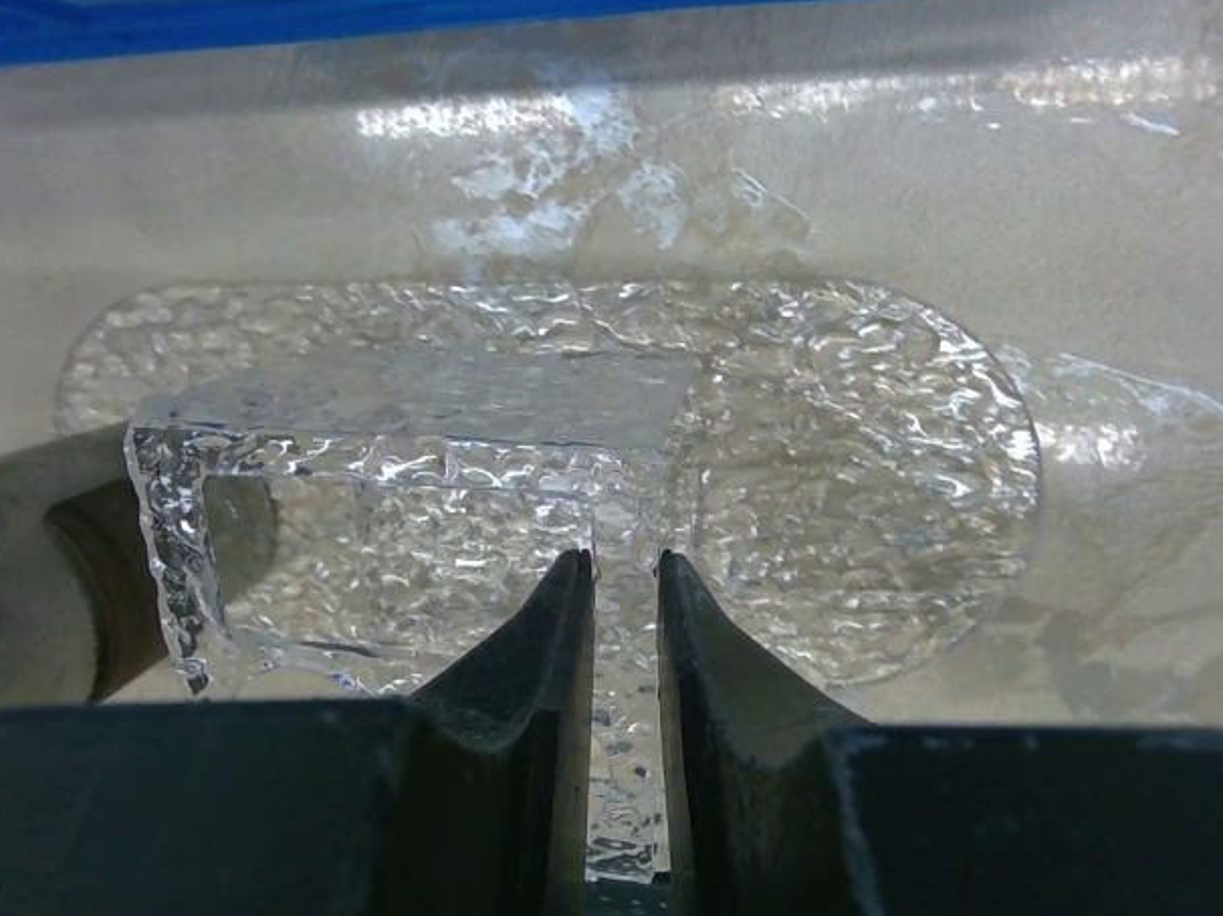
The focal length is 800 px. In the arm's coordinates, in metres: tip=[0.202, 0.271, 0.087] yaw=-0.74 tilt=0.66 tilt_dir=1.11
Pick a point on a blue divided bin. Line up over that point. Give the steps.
Blue divided bin: pixel (29, 21)
Spot straight below the gripper: (636, 559)
Offset right in the picture ≈ -0.158 m
Offset up in the picture ≈ 0.115 m
Picture right, in the arm's axes = (cos(yaw), sin(yaw)) = (cos(-0.74), sin(-0.74)) = (0.738, -0.674)
Picture up, in the arm's axes = (-sin(yaw), cos(yaw)) = (0.674, 0.738)
Move = offset right · picture right + offset up · picture up = -0.158 · (0.738, -0.674) + 0.115 · (0.674, 0.738) = (-0.039, 0.191) m
Goal = tip + move = (0.202, 0.271) + (-0.039, 0.191) = (0.163, 0.462) m
Length of the move = √((-0.039)² + 0.191²) = 0.195 m
Lined up before the move (within 0.02 m)? 0.195 ≥ 0.02, so no
